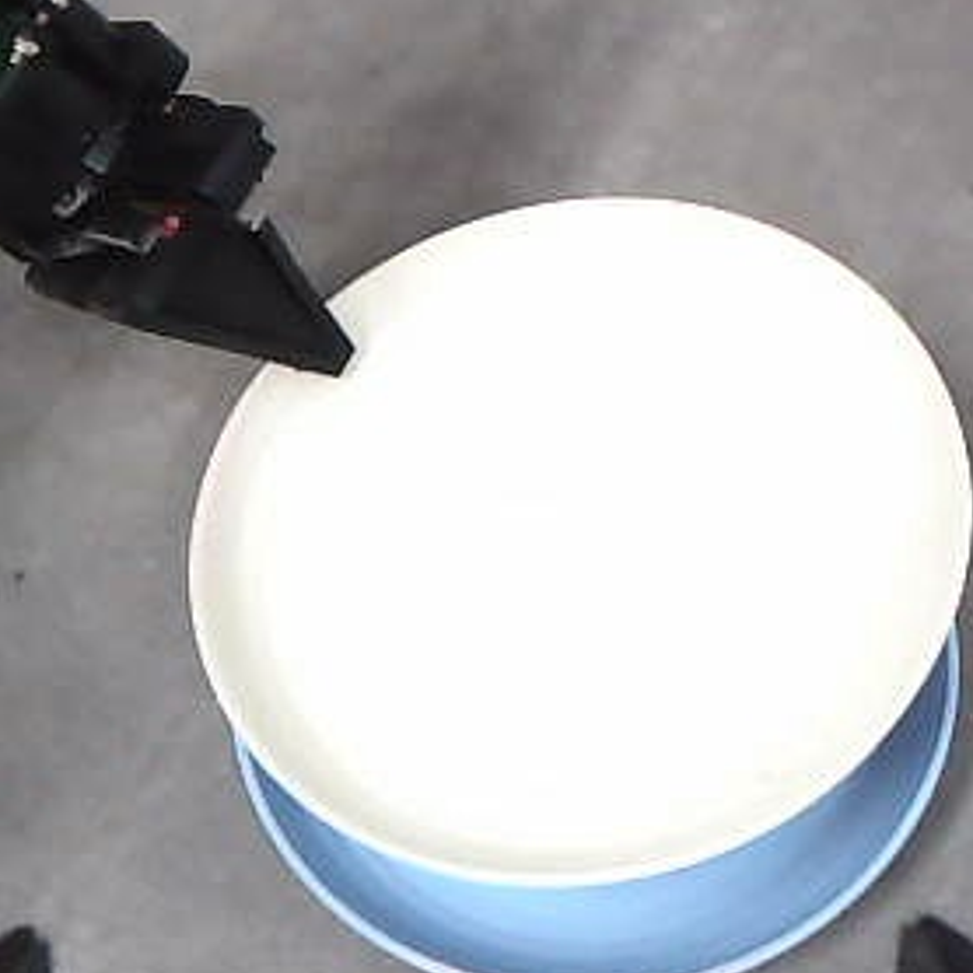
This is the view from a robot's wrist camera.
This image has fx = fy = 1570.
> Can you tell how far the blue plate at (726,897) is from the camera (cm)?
I'd say 40.9 centimeters.
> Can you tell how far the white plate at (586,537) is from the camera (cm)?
I'd say 43.5 centimeters.
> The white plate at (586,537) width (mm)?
Around 202 millimeters across.
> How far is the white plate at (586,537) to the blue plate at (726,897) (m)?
About 0.104 meters.
